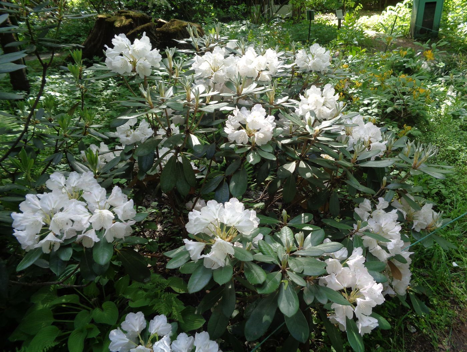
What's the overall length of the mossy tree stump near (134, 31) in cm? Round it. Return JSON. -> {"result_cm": 72}
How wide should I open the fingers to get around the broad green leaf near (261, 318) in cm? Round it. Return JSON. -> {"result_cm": 5}
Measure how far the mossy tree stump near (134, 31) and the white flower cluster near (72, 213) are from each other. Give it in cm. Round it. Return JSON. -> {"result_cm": 192}
